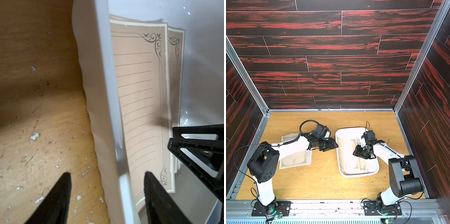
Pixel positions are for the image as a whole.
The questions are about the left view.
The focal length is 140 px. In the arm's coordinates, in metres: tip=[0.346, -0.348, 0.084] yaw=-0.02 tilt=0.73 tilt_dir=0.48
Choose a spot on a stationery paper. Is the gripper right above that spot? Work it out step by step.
Stationery paper: at (136, 100)
Where the gripper would land: (64, 142)
Offset right in the image ≈ 0.100 m
Offset up in the image ≈ 0.031 m
Image right, in the arm's axes = (cos(yaw), sin(yaw)) = (cos(-0.02), sin(-0.02)) = (1.000, -0.020)
Image up, in the arm's axes = (-sin(yaw), cos(yaw)) = (0.020, 1.000)
Move = offset right · image right + offset up · image up = 0.100 · (1.000, -0.020) + 0.031 · (0.020, 1.000) = (0.101, 0.029) m
Goal = tip + move = (0.346, -0.348) + (0.101, 0.029) = (0.447, -0.319) m
Length of the move = √(0.101² + 0.029²) = 0.105 m
Lined up (within 0.02 m)? 0.105 ≥ 0.02, so no
